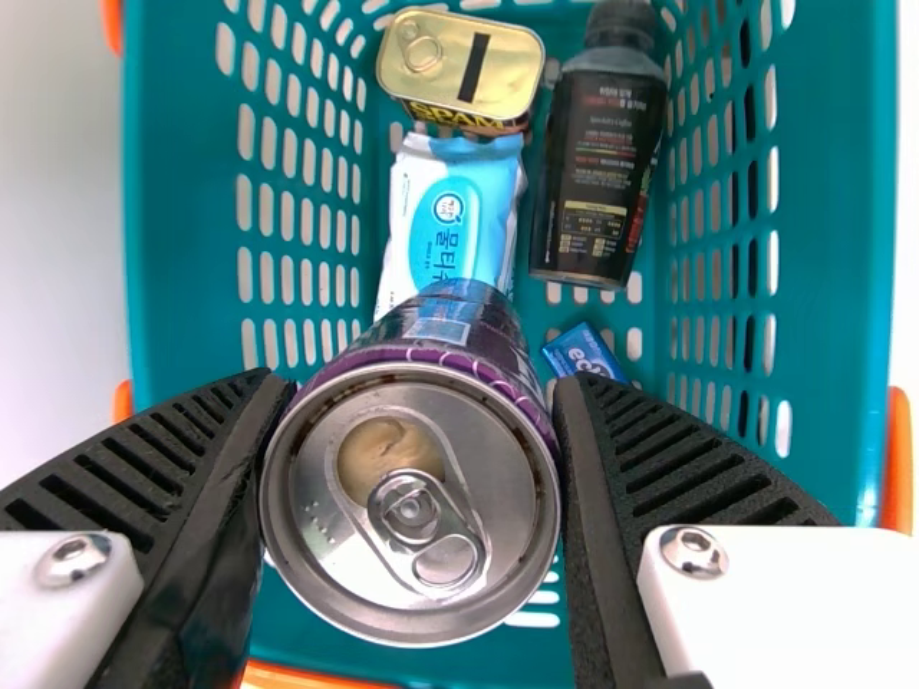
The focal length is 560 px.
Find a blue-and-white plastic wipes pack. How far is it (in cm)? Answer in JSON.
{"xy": [457, 187], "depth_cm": 33.6}
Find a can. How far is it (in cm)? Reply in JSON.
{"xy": [464, 72], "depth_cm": 33.6}
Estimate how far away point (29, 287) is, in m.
0.285
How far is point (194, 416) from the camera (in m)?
0.102
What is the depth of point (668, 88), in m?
0.312
